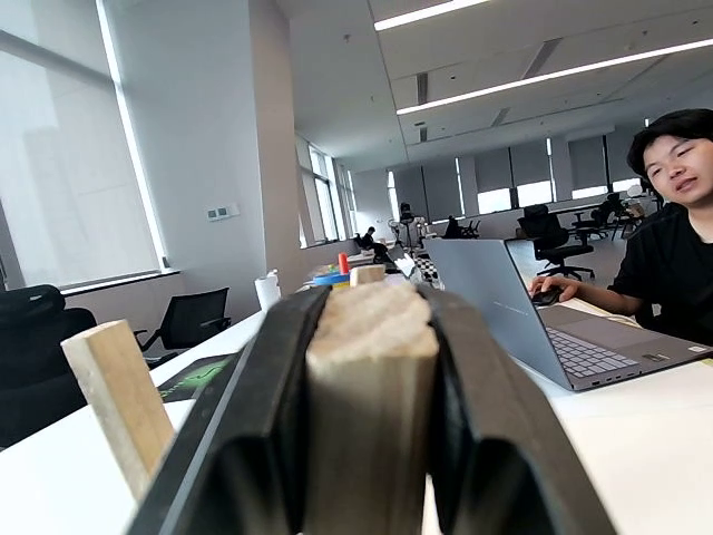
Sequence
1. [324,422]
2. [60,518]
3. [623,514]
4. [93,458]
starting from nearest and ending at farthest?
1. [324,422]
2. [623,514]
3. [60,518]
4. [93,458]

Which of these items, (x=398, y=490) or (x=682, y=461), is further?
(x=682, y=461)

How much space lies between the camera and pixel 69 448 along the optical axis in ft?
1.743

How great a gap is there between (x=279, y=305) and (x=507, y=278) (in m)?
0.425

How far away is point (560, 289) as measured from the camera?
0.866 metres

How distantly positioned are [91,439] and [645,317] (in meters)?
1.248

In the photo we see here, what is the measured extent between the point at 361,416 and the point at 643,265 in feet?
3.662

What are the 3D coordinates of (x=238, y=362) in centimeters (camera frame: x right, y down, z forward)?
(-2.3, 1.5, 6.3)

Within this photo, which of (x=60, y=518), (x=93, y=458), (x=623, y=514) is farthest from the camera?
(x=93, y=458)

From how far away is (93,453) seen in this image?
50.8 centimetres

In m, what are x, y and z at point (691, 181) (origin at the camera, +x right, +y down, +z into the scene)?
(0.739, -0.231, 0.751)

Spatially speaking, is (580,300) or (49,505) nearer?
(49,505)

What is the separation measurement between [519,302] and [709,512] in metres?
0.258

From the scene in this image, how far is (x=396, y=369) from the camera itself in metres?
0.063

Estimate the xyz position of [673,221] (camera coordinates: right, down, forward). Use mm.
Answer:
(787, -158, 852)

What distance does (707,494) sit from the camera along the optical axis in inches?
10.54

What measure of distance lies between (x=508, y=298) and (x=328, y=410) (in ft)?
1.525

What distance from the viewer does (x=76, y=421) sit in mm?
629

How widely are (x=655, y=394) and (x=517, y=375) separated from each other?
508 mm

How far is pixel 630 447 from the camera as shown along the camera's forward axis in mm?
340

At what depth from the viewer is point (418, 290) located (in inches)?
3.54

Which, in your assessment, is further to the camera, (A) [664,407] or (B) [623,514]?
(A) [664,407]

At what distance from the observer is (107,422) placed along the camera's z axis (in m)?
0.219
